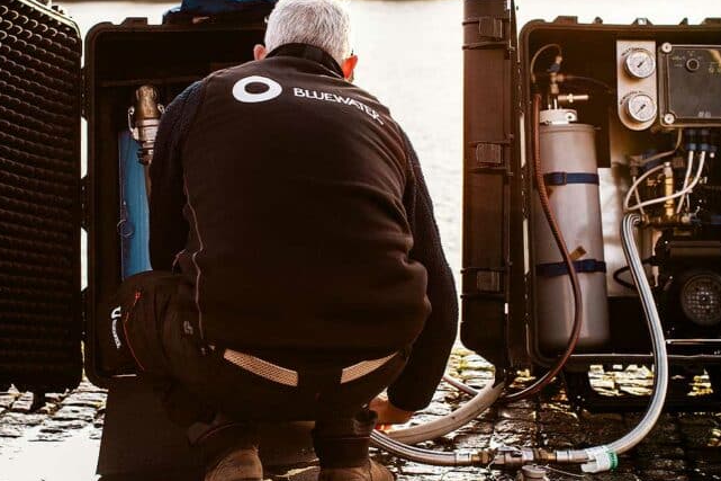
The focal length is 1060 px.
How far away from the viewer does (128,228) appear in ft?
13.5

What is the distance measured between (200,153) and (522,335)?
168 cm

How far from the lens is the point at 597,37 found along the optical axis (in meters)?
4.47

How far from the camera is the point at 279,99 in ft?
9.82

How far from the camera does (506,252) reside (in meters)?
3.89

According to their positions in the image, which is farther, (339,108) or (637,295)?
(637,295)

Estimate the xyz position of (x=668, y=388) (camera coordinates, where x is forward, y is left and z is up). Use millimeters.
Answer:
(4290, -1238, -592)

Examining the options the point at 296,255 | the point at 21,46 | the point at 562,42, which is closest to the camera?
the point at 296,255

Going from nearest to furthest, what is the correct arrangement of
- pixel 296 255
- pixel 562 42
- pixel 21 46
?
pixel 296 255 → pixel 21 46 → pixel 562 42

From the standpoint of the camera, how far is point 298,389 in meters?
3.00

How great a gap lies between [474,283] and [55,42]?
5.84 ft

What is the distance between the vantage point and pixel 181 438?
12.7ft

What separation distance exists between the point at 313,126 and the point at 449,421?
1.56m

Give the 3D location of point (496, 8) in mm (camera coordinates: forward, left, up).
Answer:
(3844, -492, 838)

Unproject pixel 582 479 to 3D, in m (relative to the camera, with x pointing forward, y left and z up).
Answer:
(3.66, -0.76, -0.82)

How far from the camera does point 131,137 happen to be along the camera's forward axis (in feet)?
13.6

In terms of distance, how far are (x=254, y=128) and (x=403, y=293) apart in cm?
62

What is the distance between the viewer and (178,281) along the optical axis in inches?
126

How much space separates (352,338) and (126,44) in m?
1.87

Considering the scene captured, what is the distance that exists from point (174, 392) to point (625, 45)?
2.32 m

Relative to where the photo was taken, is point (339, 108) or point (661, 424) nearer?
point (339, 108)

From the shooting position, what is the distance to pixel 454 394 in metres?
4.67

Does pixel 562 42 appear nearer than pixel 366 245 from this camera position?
No
